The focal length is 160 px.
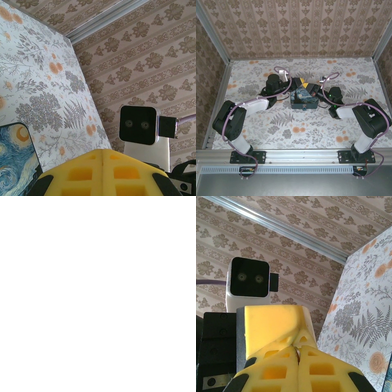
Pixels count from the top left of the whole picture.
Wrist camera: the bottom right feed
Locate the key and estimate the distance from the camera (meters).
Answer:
[297, 352], 0.082 meters

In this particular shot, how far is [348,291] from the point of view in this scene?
0.564 m

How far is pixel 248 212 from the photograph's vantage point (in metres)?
0.742

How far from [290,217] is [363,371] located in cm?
63.3

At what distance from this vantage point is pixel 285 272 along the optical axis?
756 mm

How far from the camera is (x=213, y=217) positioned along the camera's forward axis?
737 millimetres

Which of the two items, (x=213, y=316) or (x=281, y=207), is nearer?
(x=213, y=316)

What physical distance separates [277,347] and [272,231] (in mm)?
763

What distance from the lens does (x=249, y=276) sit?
0.563 feet

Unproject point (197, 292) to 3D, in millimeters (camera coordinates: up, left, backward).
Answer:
(6, 412, -683)

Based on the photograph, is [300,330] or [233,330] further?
[233,330]

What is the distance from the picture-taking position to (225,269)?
28.14 inches

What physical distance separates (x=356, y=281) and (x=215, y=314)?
19.22 inches

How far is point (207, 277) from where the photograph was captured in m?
0.699

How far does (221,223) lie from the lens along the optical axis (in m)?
0.738

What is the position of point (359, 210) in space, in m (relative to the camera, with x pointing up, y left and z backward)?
(0.272, -0.213, -0.514)
